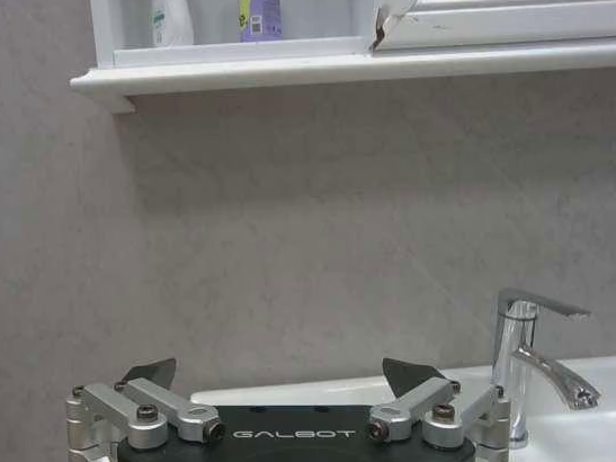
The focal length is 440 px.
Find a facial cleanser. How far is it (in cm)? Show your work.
Position in the image: (170, 17)
Opposite edges: (152, 18), (190, 16)
Apparent size = √((190 - 152)² + (18 - 16)²) = 38 px
True size ≈ 4.0 cm
Depth = focal length · true size / apparent size = 440 · 4.0 / 38 = 46.3 cm
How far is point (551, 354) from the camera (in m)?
0.61
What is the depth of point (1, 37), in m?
0.53
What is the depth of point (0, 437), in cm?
61.6
